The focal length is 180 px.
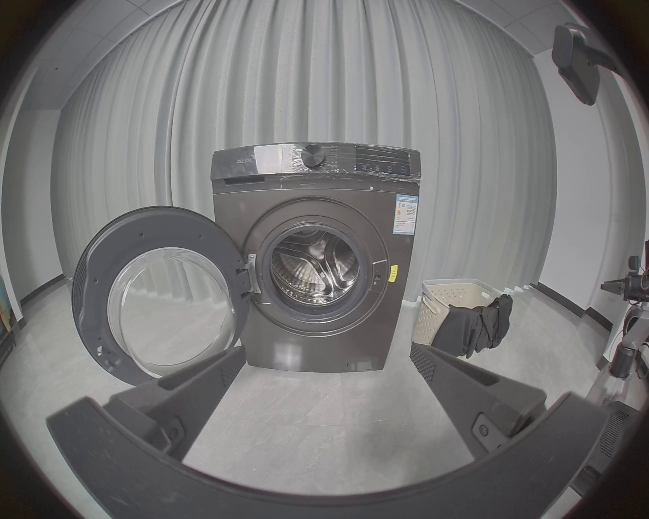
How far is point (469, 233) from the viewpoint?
1014mm

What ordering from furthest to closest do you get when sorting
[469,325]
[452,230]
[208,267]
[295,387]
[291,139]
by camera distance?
[452,230] → [291,139] → [295,387] → [469,325] → [208,267]

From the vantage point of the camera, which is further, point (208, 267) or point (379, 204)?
point (379, 204)

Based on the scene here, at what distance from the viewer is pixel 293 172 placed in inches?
16.24

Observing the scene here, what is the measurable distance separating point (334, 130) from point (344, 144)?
57.1 centimetres

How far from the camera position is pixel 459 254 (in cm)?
108.4

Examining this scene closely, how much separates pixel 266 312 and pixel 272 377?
33.0 centimetres

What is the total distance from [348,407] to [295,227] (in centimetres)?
65.8

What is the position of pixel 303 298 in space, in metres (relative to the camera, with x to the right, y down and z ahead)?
(-0.077, 0.142, 0.627)

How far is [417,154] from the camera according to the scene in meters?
0.402

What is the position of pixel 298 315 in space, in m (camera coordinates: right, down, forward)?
(-0.086, 0.189, 0.574)

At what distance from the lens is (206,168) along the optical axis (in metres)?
0.875

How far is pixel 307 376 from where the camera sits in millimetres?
659

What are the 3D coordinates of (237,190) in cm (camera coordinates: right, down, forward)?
(-24.0, -19.1, 43.6)

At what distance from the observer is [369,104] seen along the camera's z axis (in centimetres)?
75.3

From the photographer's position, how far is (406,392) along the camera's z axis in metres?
0.565

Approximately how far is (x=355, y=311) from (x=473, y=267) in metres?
1.217

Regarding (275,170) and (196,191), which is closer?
(275,170)

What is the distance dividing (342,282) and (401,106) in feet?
3.388

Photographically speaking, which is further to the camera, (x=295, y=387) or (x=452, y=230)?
(x=452, y=230)

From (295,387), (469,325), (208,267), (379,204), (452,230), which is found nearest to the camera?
(208,267)

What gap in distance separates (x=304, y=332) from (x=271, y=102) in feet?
3.923

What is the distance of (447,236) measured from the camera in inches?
39.93
